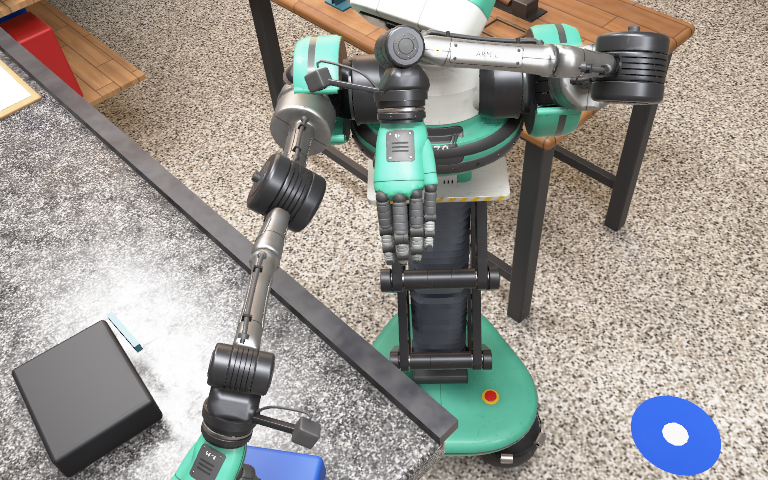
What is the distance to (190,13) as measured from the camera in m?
3.96

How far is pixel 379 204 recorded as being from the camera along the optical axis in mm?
845

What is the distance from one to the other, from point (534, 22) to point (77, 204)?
1.39 m

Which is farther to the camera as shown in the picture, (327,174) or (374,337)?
(327,174)

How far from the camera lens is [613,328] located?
7.821 ft

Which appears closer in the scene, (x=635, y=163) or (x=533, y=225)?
(x=533, y=225)

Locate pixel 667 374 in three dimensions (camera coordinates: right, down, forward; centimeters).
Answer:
(91.3, 43.3, 225.5)

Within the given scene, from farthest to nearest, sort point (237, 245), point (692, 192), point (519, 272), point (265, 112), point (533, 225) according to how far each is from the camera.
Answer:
1. point (265, 112)
2. point (692, 192)
3. point (519, 272)
4. point (533, 225)
5. point (237, 245)

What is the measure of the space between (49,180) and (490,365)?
1107mm

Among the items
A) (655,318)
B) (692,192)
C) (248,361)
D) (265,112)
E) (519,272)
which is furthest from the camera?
(265,112)

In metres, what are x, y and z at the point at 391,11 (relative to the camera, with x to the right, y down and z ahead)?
(0.011, -0.344, 1.055)

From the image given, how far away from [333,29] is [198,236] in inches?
41.49

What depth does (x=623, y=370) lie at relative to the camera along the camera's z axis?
2275 millimetres

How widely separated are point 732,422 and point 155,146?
2555 millimetres

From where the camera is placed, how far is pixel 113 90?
2732 mm

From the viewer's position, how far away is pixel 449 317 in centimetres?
177.4

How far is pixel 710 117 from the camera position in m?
3.07

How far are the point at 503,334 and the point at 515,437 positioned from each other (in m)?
0.55

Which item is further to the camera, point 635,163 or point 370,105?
point 635,163

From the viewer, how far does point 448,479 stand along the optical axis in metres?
2.07

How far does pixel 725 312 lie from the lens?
239.7cm

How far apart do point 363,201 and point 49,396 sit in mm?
1895

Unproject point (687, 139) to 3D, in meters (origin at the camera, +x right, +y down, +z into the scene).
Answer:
(1.295, -0.429, 2.987)
